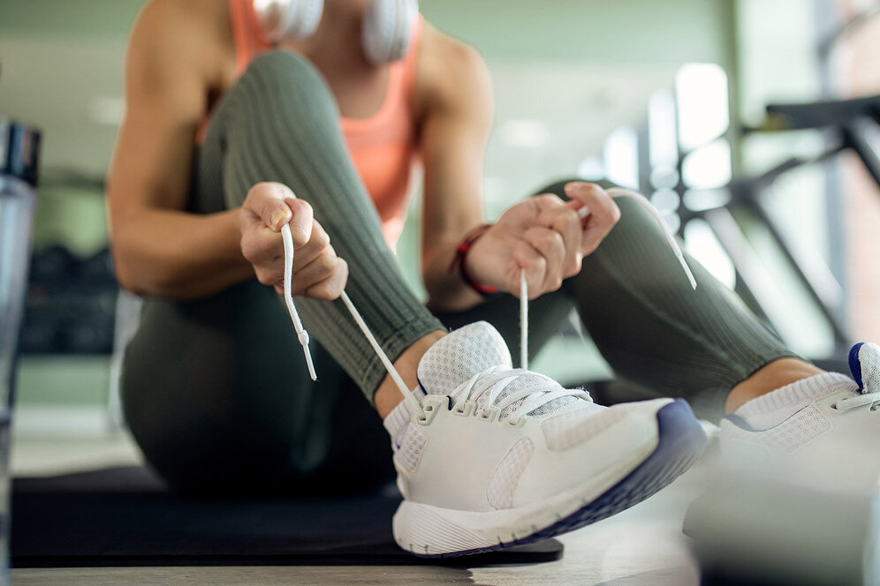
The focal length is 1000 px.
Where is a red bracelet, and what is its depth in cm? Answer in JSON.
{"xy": [461, 261], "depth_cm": 107.0}
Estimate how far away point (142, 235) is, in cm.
104.7
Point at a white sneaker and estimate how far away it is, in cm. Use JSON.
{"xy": [520, 452], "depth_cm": 76.2}
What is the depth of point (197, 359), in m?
1.087
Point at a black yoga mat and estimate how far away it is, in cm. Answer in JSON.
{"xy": [209, 529], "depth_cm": 100.7}
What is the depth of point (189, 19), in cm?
121.5
